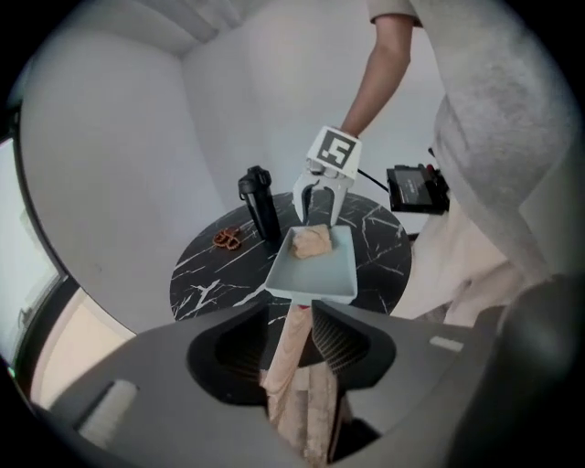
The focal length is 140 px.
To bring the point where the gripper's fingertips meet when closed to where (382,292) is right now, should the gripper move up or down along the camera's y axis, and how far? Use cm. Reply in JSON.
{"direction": "down", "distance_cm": 5.4}

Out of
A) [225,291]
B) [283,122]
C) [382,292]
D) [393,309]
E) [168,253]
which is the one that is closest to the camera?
[393,309]

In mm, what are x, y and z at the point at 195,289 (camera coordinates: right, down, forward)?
(-256, 148, 304)

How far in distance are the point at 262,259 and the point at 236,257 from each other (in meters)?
0.091

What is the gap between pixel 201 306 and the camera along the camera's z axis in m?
0.258

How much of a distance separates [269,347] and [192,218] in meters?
0.901

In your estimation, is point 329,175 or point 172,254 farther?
point 172,254

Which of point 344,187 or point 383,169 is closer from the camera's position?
point 344,187

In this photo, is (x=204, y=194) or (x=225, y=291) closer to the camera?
(x=225, y=291)

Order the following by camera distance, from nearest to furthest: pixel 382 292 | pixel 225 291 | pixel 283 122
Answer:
pixel 382 292, pixel 225 291, pixel 283 122

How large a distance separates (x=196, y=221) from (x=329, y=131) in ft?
3.081

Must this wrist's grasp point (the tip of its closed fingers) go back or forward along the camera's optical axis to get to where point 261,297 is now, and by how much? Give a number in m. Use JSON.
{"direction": "forward", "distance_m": 0.150}

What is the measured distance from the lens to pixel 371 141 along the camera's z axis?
2.501 feet

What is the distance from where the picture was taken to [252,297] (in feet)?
0.865

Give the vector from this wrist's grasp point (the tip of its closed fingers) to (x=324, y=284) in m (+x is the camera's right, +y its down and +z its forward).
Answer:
(0.054, 0.048, 0.146)

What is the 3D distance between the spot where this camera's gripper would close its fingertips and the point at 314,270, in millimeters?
187

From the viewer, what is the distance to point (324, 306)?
0.085m

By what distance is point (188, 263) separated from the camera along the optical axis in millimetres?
403

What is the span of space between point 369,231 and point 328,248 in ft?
0.471

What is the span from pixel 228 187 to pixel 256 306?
3.729 feet

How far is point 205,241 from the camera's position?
505 millimetres

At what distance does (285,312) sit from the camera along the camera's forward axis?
0.226m

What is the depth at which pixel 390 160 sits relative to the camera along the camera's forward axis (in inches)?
32.09

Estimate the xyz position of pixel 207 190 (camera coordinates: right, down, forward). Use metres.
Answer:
(-0.644, -0.322, 0.920)

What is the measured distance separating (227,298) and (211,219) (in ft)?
2.857

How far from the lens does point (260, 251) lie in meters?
0.386

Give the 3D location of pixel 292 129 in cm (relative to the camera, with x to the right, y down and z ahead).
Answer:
(0.3, -67.5, 77.1)
